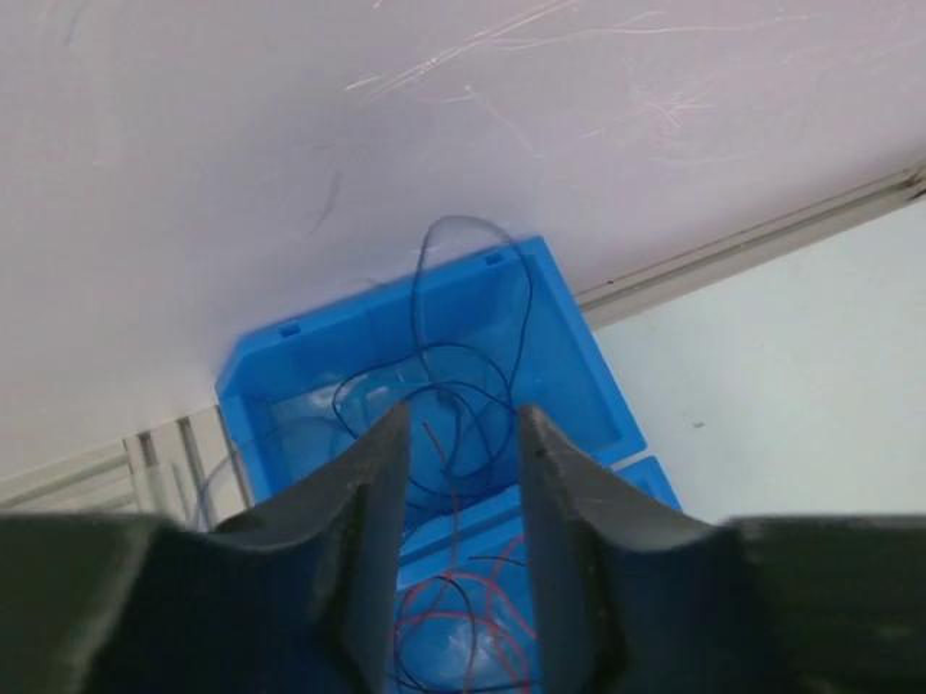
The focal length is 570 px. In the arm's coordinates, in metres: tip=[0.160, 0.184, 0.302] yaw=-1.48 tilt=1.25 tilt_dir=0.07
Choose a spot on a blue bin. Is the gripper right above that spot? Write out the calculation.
Blue bin: at (284, 372)
Spot straight below the gripper: (445, 514)
Offset right in the image ≈ -0.110 m
Offset up in the image ≈ 0.087 m
Image right, in the arm's axes = (cos(yaw), sin(yaw)) = (cos(-1.48), sin(-1.48)) = (0.091, -0.996)
Image up, in the arm's axes = (-sin(yaw), cos(yaw)) = (0.996, 0.091)
Move = offset right · image right + offset up · image up = -0.110 · (0.091, -0.996) + 0.087 · (0.996, 0.091) = (0.077, 0.117) m
Target = tip + move = (0.160, 0.184) + (0.077, 0.117) = (0.237, 0.301) m
Length of the move = √(0.077² + 0.117²) = 0.140 m
Lined up (within 0.02 m)? 0.140 ≥ 0.02, so no
